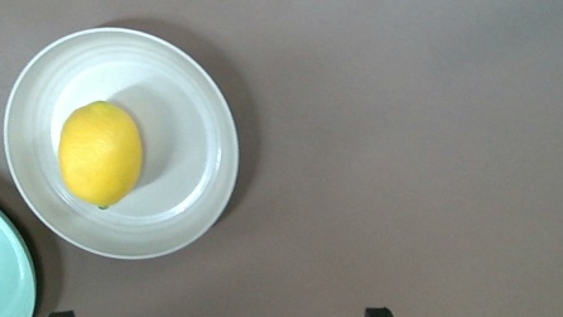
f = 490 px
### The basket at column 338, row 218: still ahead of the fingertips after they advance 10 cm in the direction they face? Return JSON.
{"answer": null}

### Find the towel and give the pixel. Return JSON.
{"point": null}

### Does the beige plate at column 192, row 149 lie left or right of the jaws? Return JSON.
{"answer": "left"}

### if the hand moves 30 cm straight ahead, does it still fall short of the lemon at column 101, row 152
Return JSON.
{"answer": false}

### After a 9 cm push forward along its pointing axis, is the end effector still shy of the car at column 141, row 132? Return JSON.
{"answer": null}

